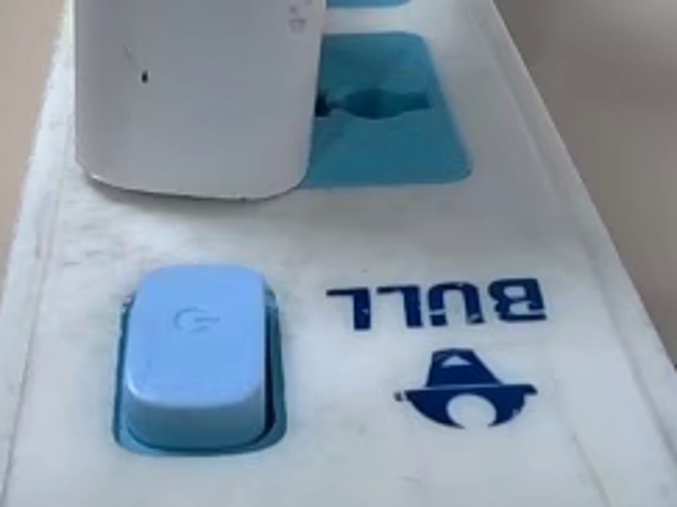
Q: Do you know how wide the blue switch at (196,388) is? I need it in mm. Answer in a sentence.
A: Width-wise, the blue switch at (196,388) comes in at 10 mm.
